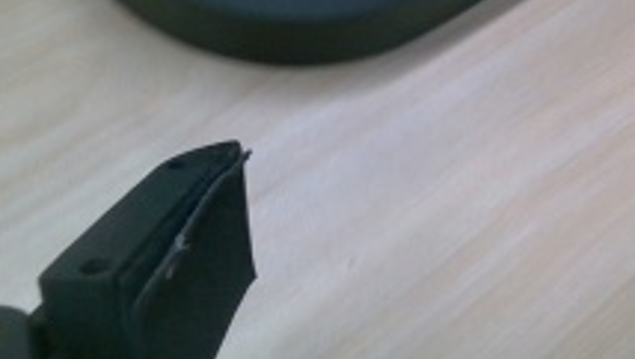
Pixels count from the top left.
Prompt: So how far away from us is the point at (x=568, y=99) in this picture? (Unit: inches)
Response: 7.8 in.

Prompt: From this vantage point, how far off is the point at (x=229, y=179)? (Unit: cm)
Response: 9.1 cm.

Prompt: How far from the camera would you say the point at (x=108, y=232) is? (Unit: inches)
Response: 3.0 in.

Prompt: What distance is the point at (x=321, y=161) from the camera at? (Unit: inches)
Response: 7.5 in.

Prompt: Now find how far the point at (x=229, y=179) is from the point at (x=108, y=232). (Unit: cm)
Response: 2.0 cm.

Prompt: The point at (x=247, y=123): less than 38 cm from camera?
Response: Yes.

